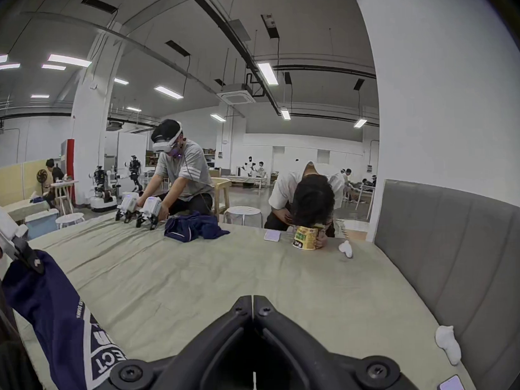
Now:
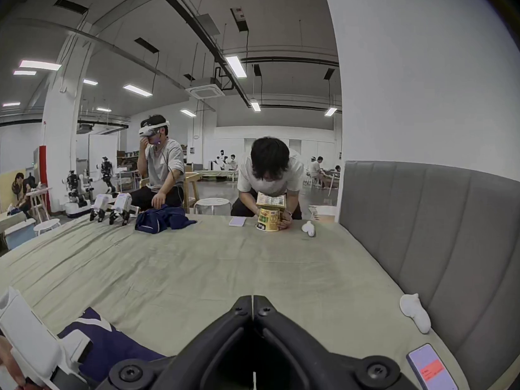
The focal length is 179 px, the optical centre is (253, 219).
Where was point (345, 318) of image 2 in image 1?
[386, 349]
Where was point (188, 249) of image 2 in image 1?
[224, 264]
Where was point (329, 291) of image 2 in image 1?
[371, 321]
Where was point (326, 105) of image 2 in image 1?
[356, 116]
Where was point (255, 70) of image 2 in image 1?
[286, 78]
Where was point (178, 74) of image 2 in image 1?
[209, 78]
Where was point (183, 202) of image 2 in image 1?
[212, 208]
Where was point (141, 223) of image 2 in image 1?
[171, 229]
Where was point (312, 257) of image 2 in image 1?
[352, 281]
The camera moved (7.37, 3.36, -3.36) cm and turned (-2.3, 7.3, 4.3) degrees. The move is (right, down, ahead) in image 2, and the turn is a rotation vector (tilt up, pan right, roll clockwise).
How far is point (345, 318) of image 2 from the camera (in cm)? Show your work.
In image 1: (386, 349)
Lens distortion: too large to triangulate
Depth by eye: about 34.3 cm
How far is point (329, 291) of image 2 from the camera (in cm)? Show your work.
In image 1: (371, 321)
Lens distortion: too large to triangulate
Depth by eye: about 44.1 cm
